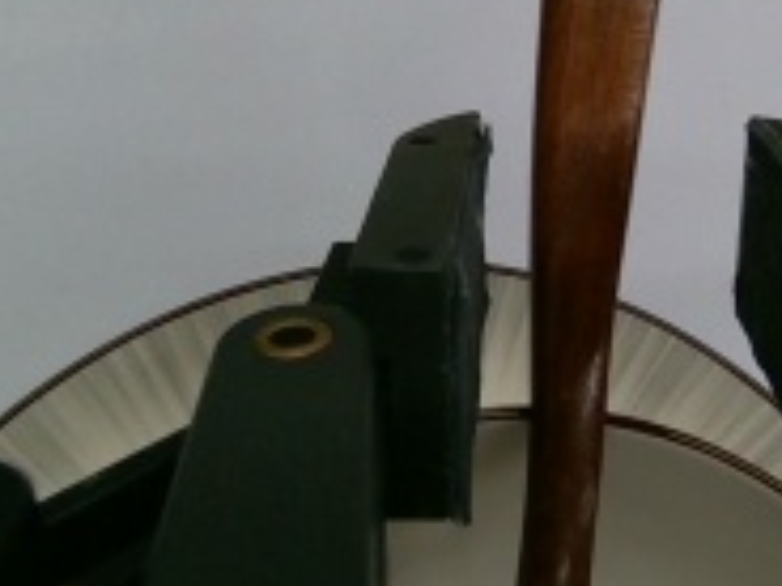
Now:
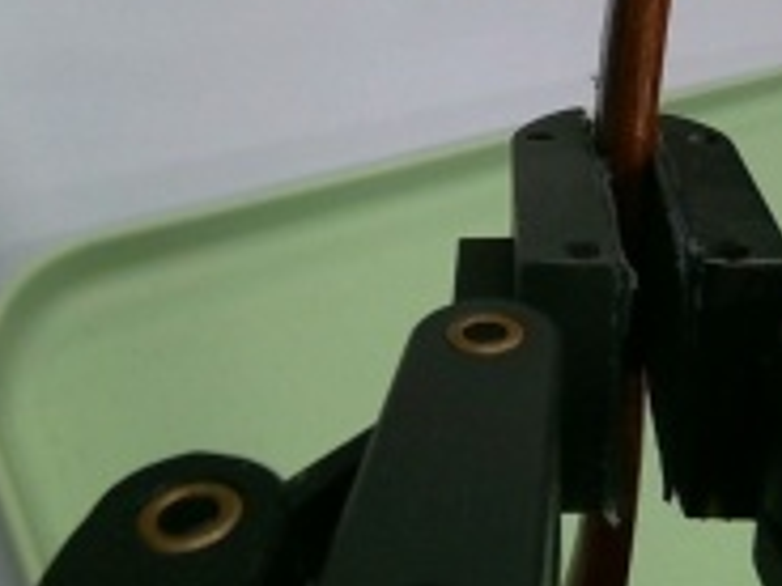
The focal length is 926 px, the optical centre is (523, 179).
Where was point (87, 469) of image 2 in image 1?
out of view
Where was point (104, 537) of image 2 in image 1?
on the gripper
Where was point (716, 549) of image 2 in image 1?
out of view
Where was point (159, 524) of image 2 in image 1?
on the gripper
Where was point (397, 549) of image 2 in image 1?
on the gripper
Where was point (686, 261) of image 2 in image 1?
on the gripper
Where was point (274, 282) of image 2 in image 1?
out of view
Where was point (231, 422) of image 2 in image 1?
out of view
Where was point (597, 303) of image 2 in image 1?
on the gripper
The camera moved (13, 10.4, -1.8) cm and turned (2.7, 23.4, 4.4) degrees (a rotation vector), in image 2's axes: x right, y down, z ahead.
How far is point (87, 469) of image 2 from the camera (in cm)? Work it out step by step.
Match in image 1: out of view, so can't triangulate
Estimated depth ≈ 18.7 cm
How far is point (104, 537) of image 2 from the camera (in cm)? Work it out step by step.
Match in image 1: it moves with the camera, so can't triangulate
Estimated depth ≈ 5.6 cm
